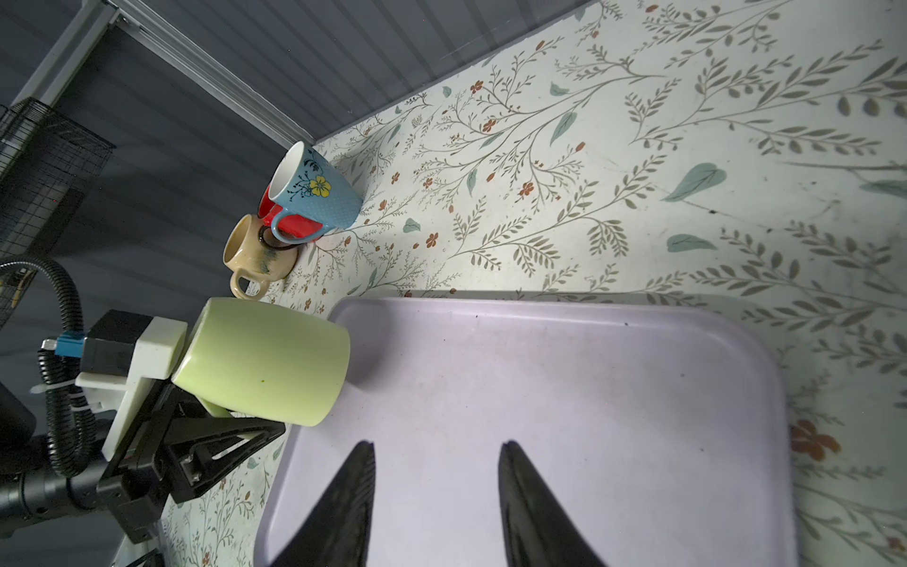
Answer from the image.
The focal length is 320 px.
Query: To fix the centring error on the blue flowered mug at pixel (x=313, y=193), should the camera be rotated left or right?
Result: Left.
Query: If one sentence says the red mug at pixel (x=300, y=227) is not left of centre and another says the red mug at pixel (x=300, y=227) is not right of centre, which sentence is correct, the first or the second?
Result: The second.
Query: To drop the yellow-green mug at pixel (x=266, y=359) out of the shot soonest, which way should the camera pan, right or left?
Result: Right.
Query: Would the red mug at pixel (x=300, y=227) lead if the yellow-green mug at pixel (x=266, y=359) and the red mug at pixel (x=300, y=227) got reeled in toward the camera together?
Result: No.
